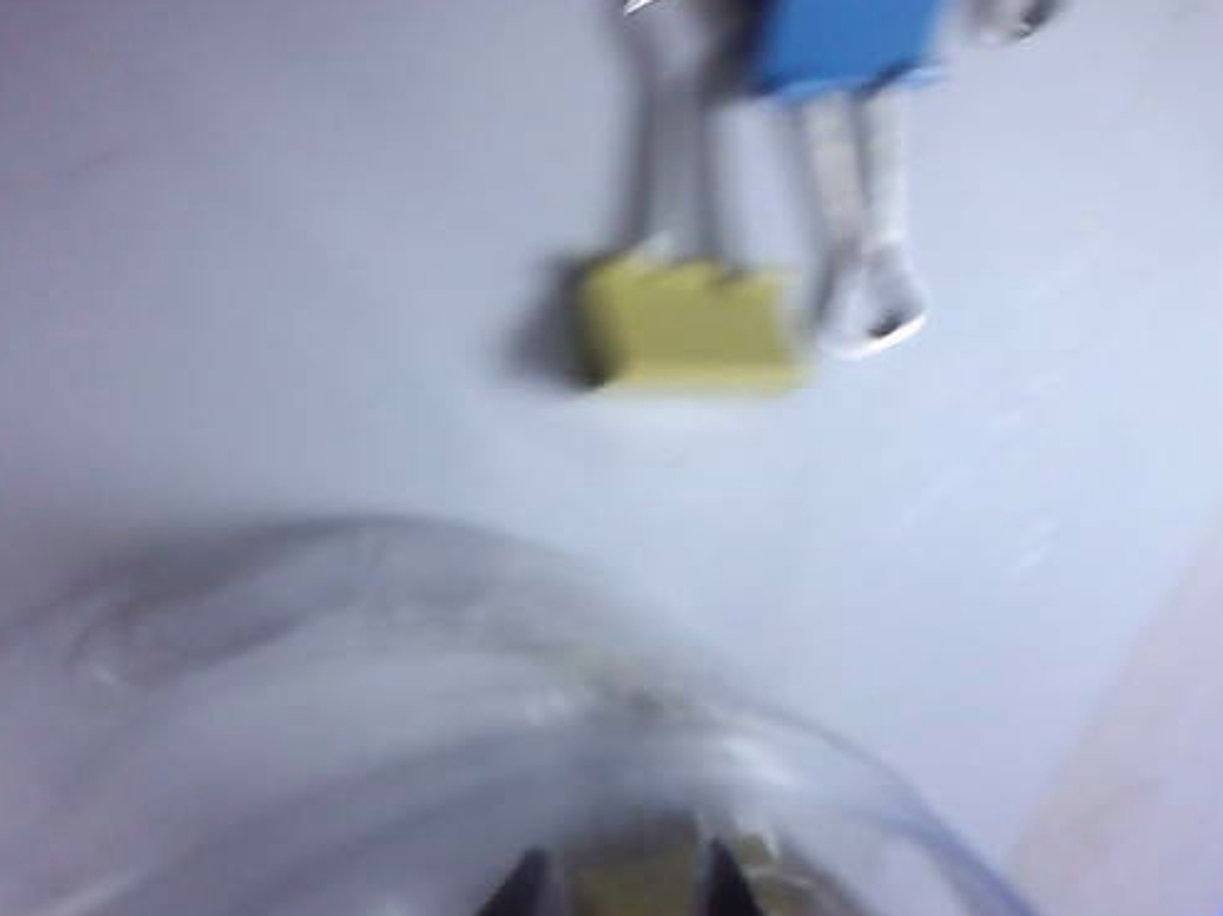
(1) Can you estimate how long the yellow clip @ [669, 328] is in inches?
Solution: 1.0
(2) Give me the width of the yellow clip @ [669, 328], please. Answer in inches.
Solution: 0.6
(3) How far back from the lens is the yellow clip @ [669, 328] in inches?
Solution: 5.2
